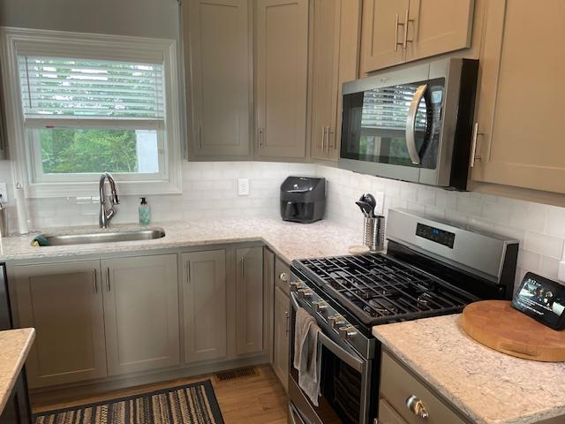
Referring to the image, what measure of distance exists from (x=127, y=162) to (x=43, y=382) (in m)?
1.42

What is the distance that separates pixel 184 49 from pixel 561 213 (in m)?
2.15

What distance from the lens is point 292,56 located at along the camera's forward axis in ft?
8.46

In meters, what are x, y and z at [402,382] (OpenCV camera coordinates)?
(0.36, 0.51, 1.27)

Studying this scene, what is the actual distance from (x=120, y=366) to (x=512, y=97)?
7.89 feet

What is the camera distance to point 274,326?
2.57 m

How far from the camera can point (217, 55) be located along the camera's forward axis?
8.59 feet

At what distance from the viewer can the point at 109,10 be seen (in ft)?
8.73

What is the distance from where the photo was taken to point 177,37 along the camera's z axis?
280 centimetres

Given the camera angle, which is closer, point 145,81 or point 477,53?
point 477,53

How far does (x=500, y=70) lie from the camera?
4.09ft

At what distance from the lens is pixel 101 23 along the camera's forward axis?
8.72 feet

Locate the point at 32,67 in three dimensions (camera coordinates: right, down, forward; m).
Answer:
(-1.54, -0.89, 2.61)

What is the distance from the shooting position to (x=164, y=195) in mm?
2947

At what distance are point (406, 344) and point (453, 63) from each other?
877 millimetres

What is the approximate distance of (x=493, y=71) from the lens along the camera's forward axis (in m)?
1.27

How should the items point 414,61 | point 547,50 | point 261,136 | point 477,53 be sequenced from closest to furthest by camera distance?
point 547,50 → point 477,53 → point 414,61 → point 261,136

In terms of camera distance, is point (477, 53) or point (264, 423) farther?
point (264, 423)

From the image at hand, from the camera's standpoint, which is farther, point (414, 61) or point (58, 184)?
point (58, 184)

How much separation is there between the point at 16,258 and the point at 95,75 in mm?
1245

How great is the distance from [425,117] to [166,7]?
2066 mm

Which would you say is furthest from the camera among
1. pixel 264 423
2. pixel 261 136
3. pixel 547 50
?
pixel 261 136

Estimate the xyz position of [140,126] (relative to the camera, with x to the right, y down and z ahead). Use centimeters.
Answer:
(-96, -58, 286)
